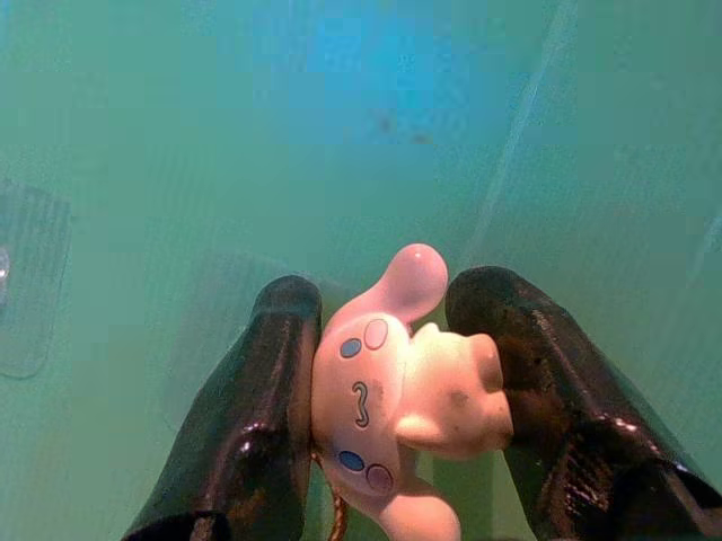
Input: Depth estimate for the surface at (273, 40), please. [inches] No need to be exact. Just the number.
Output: 5
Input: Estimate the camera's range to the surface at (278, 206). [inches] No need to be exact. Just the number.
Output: 5
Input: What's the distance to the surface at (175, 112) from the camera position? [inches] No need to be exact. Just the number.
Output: 5
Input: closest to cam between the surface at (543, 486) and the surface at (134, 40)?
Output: surface at (543, 486)
